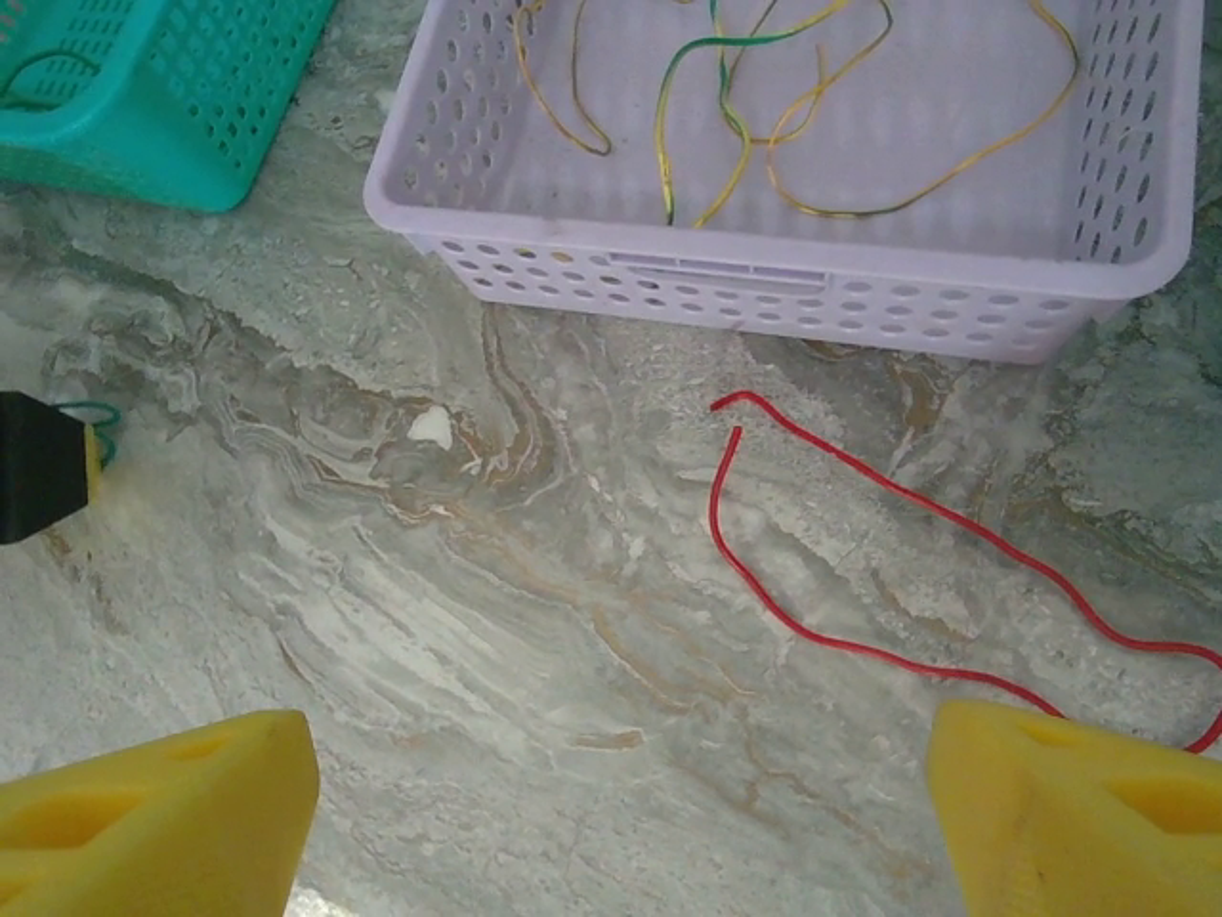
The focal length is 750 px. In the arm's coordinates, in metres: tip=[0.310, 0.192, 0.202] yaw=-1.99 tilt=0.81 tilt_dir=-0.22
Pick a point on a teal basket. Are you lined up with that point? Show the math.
Teal basket: at (146, 100)
Where the gripper would land, going straight down: (729, 729)
Offset right in the picture ≈ -0.205 m
Offset up in the picture ≈ 0.236 m
Picture right, in the arm's axes = (cos(yaw), sin(yaw)) = (cos(-1.99), sin(-1.99)) = (-0.407, -0.913)
Picture up, in the arm's axes = (-sin(yaw), cos(yaw)) = (0.913, -0.407)
Move = offset right × picture right + offset up × picture up = -0.205 × (-0.407, -0.913) + 0.236 × (0.913, -0.407) = (0.299, 0.091) m
New position = tip + move = (0.310, 0.192) + (0.299, 0.091) = (0.609, 0.283) m
Distance to move = √(0.299² + 0.091²) = 0.313 m
Lined up (within 0.02 m)? 0.313 ≥ 0.02, so no
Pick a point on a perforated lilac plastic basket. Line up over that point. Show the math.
Perforated lilac plastic basket: at (1072, 224)
Where the gripper would land, going straight down: (729, 729)
Offset right in the picture ≈ 0.140 m
Offset up in the picture ≈ 0.174 m
Picture right, in the arm's axes = (cos(yaw), sin(yaw)) = (cos(-1.99), sin(-1.99)) = (-0.407, -0.913)
Picture up, in the arm's axes = (-sin(yaw), cos(yaw)) = (0.913, -0.407)
Move = offset right × picture right + offset up × picture up = 0.140 × (-0.407, -0.913) + 0.174 × (0.913, -0.407) = (0.102, -0.199) m
New position = tip + move = (0.310, 0.192) + (0.102, -0.199) = (0.412, -0.007) m
Distance to move = √(0.102² + (-0.199)²) = 0.224 m
Lined up already (within 0.02 m)? 0.224 ≥ 0.02, so no
